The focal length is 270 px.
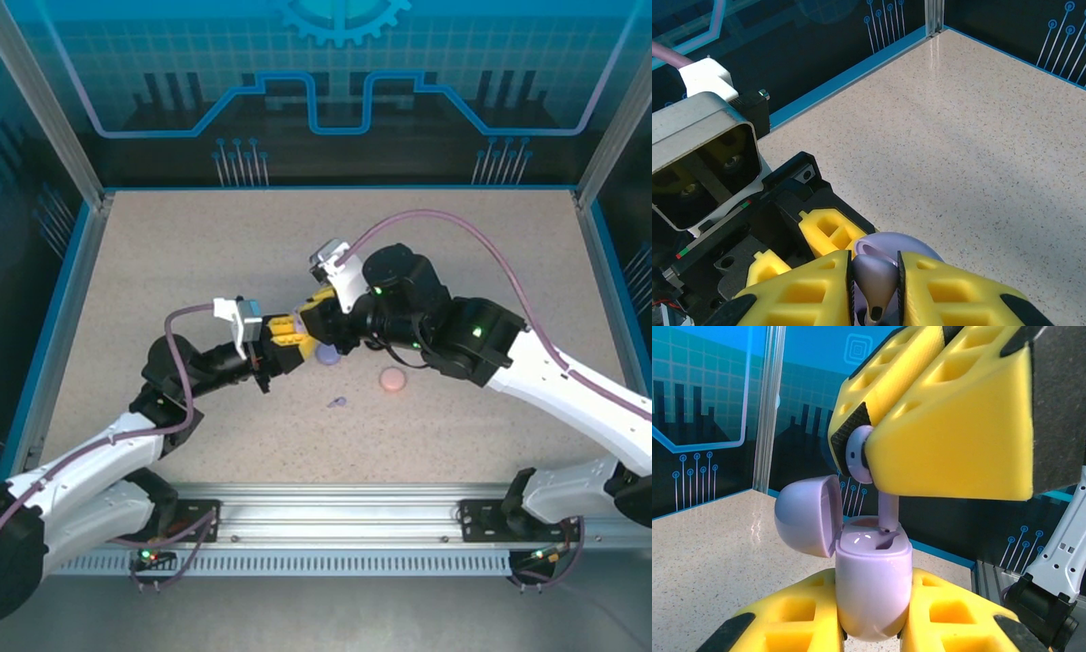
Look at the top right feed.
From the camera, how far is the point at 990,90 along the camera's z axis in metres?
0.588

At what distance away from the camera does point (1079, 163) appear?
1.479 ft

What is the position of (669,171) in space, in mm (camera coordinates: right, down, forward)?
(-64, 3, 88)

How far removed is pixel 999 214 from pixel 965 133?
177 millimetres

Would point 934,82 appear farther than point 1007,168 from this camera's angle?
Yes

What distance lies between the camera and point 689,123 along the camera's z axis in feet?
0.308

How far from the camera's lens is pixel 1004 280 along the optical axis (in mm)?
371

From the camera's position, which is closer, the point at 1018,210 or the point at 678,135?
the point at 678,135

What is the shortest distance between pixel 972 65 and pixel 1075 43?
19.9 centimetres

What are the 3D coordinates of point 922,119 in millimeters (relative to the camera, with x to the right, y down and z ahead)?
(112, -91, 573)

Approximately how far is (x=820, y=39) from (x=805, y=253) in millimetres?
604

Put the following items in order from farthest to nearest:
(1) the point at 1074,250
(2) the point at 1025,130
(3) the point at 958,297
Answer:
1. (2) the point at 1025,130
2. (1) the point at 1074,250
3. (3) the point at 958,297

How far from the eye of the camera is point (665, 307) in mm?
437

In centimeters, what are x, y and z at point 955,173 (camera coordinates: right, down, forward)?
(15.3, 1.9, 48.4)

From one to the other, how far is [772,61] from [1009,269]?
61.1 centimetres

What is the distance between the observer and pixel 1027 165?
46.6 centimetres

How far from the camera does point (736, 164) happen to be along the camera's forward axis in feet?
0.366

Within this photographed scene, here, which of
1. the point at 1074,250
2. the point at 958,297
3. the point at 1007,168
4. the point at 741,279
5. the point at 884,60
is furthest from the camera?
the point at 884,60

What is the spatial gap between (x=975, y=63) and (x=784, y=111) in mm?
481

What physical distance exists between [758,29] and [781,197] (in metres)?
0.541

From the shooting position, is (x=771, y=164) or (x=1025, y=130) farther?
(x=771, y=164)

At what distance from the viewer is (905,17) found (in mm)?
755

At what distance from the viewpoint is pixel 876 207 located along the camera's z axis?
47.3 centimetres
